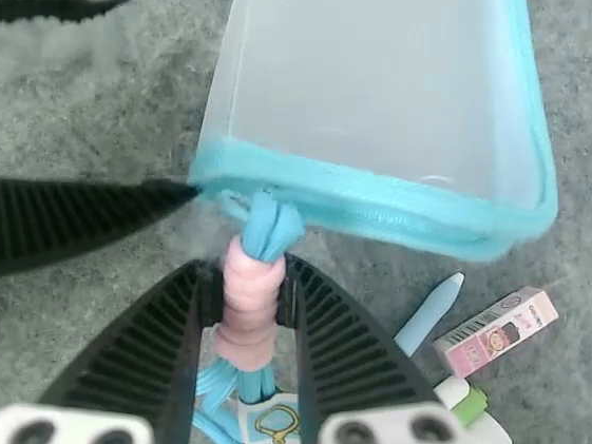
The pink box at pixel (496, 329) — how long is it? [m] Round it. 0.06
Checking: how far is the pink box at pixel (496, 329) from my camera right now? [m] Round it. 0.23
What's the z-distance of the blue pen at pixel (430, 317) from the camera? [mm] 235
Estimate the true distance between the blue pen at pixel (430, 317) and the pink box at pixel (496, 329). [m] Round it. 0.03
